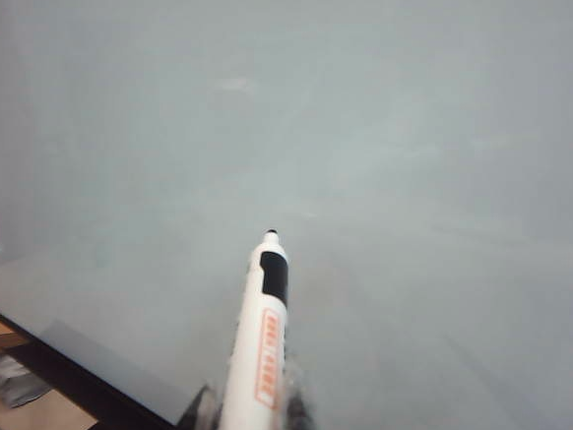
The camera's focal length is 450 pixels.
Measured from the camera, the point at [314, 82] is 24.2 cm away.
Between the point at [406, 47] and the point at [254, 39], the more distant from the lens is the point at [254, 39].
The range from the camera to the point at [278, 33] is 24.9 cm.
Taking depth into account, the pen near [260, 348] and the point at [231, 61] are 20.5 cm apart.
